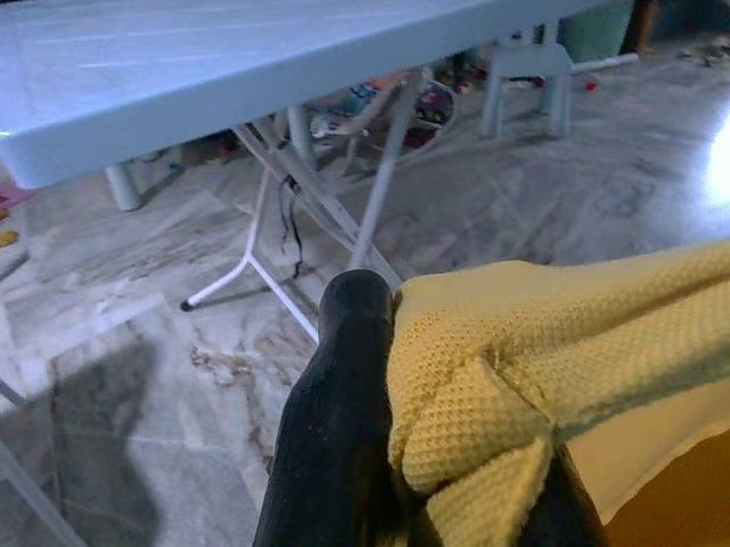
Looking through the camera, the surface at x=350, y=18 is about 19.1 inches away.
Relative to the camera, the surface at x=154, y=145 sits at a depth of 14.5 inches.
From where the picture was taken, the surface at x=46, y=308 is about 48.9 inches away.
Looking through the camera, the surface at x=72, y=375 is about 41.8 inches away.
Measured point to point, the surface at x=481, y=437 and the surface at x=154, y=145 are 15.0 inches apart.
